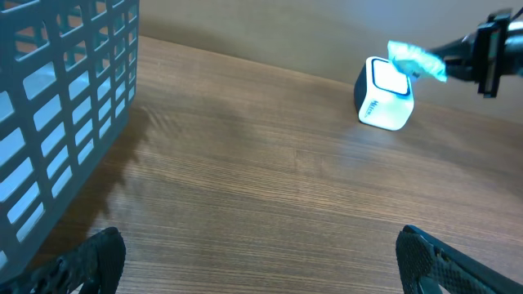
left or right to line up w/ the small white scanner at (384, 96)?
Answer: Right
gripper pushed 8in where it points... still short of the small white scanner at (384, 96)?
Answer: Yep
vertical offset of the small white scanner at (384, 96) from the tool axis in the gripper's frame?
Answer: 2.0in down
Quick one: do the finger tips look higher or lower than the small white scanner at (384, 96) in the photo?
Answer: Lower
